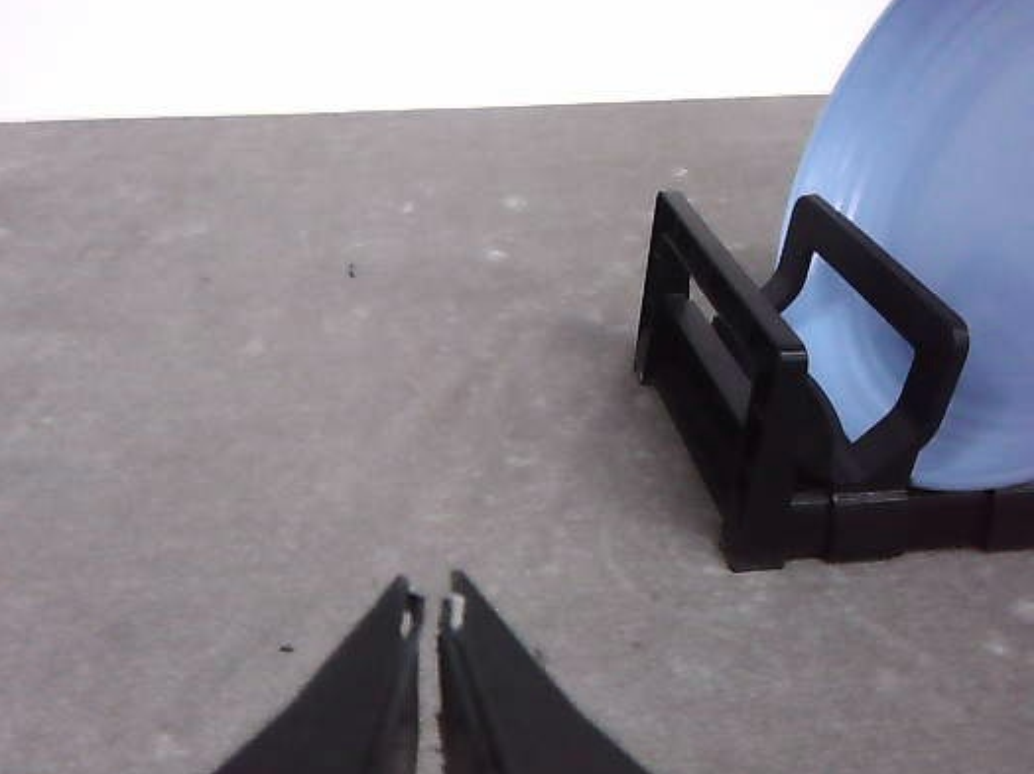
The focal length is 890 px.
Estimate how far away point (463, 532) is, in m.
0.297
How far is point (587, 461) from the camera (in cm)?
32.7
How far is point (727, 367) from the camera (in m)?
0.304
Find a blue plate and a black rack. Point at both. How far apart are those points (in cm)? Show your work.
Blue plate: at (922, 142), depth: about 34.2 cm
Black rack: at (800, 491), depth: about 27.9 cm
Difference in the image plane: about 14.5 cm
Depth difference = 34.2 - 27.9 = 6.3 cm
Straight-line distance = sqrt(difference in the image plane^2 + depth difference^2) = sqrt(14.5^2 + 6.3^2) = 15.8 cm
